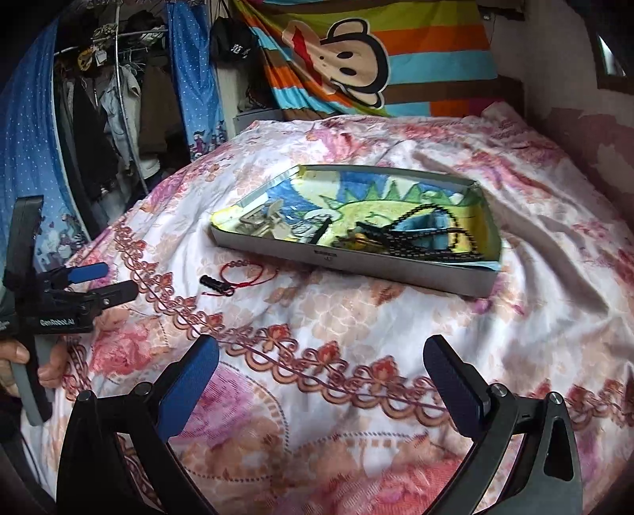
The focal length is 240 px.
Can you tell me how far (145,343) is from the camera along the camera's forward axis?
200 millimetres

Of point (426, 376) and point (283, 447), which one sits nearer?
point (283, 447)

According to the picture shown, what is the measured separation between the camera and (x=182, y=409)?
6.7 cm

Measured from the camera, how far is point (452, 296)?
19.9 cm

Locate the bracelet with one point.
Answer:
(248,273)

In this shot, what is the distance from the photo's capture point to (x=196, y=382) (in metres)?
0.082

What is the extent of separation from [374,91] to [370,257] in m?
1.509

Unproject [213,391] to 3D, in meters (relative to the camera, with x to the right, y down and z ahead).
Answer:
(-0.081, 0.096, 0.157)

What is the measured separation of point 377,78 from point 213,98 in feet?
3.230

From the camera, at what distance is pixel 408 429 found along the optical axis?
4.99 inches

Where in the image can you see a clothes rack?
(111, 111)

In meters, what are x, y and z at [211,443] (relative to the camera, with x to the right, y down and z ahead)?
(-0.079, 0.130, 0.132)

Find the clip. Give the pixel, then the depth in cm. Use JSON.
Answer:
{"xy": [214, 283], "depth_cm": 28.2}

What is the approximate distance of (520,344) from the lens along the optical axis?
14.7cm

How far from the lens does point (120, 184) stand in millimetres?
1035

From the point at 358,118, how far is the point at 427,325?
1245mm

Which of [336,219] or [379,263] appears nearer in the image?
[379,263]

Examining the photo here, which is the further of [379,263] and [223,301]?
[223,301]

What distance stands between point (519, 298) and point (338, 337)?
18.9 cm

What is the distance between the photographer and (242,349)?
0.183 meters
